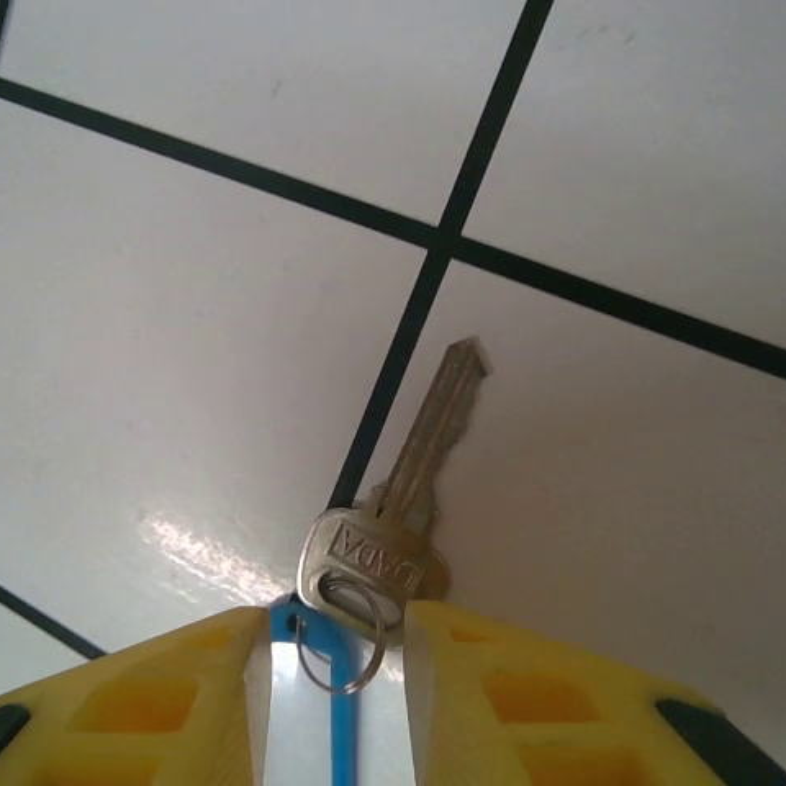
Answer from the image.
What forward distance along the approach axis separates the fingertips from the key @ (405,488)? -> Around 0.9 inches.
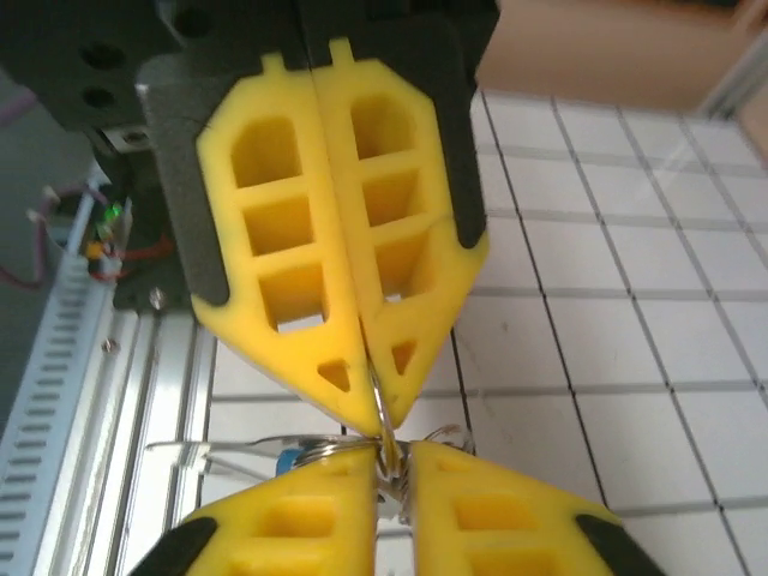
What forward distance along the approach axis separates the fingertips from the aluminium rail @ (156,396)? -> Around 8.1 inches.
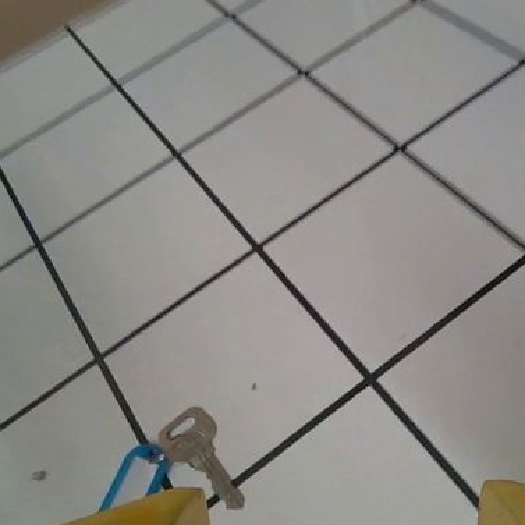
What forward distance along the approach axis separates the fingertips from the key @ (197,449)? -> Around 4.9 inches.
